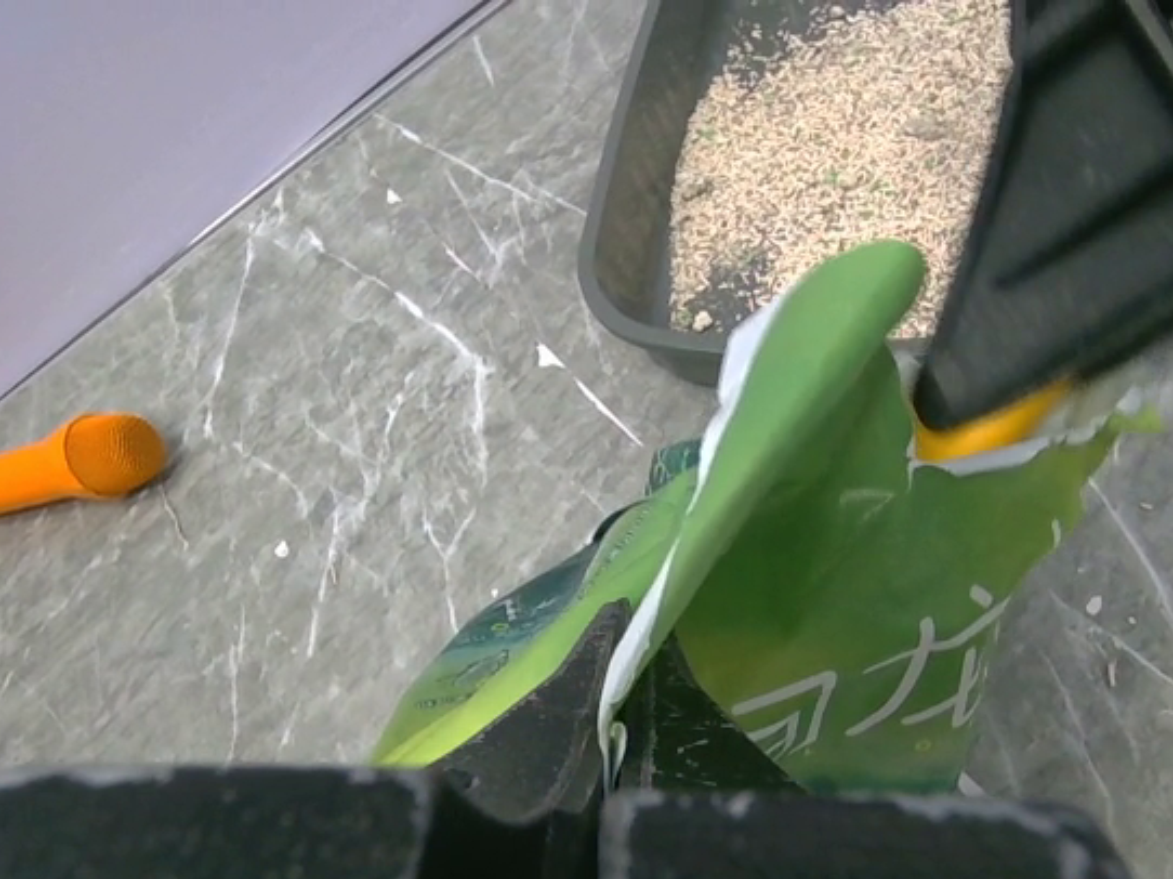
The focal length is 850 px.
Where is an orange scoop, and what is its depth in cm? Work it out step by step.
Pixel: (100, 455)
Edge pixels: (65, 424), (76, 497)
Span in pixels = sqrt((76 - 65)^2 + (497 - 424)^2) = 74 px
True span: about 4.2 cm
Distance = focal length * true span / span in pixels = 850 * 4.2 / 74 = 48.2 cm
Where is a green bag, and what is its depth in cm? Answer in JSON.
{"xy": [827, 659], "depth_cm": 17.6}
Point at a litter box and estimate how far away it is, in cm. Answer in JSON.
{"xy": [687, 37], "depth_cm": 50.5}
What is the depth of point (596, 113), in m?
0.541
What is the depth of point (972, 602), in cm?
19.2
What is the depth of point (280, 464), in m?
0.487
